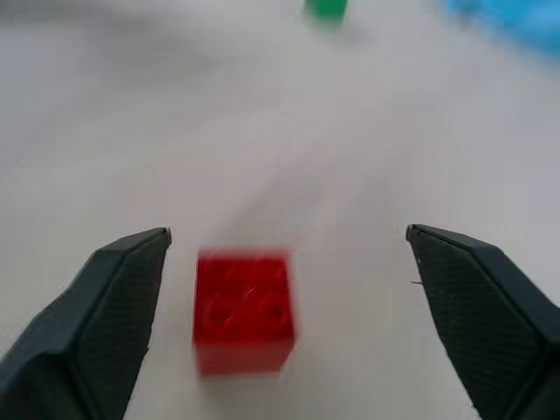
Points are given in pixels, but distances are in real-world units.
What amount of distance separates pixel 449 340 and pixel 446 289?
1.2 cm

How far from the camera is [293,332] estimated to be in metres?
0.107

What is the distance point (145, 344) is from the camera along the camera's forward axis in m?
0.080

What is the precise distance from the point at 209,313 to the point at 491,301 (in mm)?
77

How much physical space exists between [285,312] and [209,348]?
0.085ft

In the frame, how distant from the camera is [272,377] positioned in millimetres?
124

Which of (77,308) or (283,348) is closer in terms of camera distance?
(77,308)

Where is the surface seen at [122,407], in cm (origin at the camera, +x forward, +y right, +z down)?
(6.8, -3.0, 4.0)

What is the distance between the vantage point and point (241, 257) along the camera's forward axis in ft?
0.399

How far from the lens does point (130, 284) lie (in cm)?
7.3

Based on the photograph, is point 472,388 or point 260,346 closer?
point 472,388

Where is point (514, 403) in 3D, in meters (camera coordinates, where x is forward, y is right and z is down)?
(0.062, 0.043, 0.035)

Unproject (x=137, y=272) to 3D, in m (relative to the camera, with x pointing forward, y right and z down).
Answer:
(0.078, -0.031, 0.014)

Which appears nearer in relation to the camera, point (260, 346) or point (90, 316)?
point (90, 316)

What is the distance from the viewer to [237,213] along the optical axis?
181 millimetres

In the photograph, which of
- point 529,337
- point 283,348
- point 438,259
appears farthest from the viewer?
point 283,348

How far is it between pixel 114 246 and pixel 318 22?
1.117 ft

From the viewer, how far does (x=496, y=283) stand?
66 mm

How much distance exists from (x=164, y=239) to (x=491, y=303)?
0.080m

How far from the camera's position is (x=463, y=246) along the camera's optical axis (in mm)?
77

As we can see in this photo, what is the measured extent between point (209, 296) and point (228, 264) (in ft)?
0.042

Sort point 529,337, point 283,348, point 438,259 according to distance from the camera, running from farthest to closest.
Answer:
point 283,348, point 438,259, point 529,337

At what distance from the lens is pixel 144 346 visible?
0.079 meters
